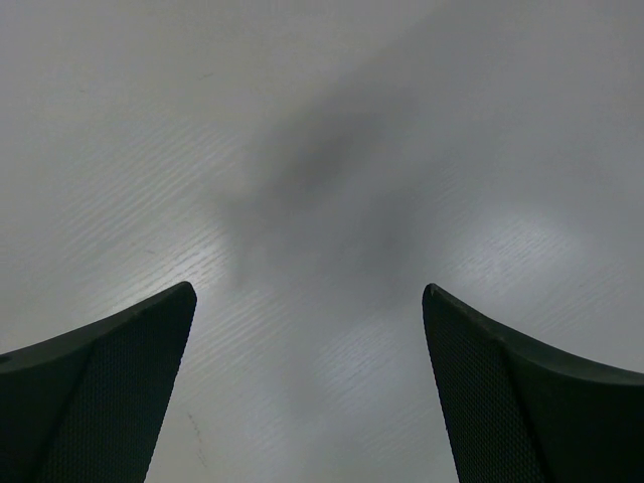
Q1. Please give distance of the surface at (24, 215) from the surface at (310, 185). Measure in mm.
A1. It comes to 184 mm.

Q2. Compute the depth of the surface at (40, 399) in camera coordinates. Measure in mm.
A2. Somewhere near 69 mm.

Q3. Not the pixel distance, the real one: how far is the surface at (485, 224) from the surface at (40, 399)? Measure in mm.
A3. That's roughly 273 mm.

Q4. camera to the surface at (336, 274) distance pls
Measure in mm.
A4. That's 275 mm.

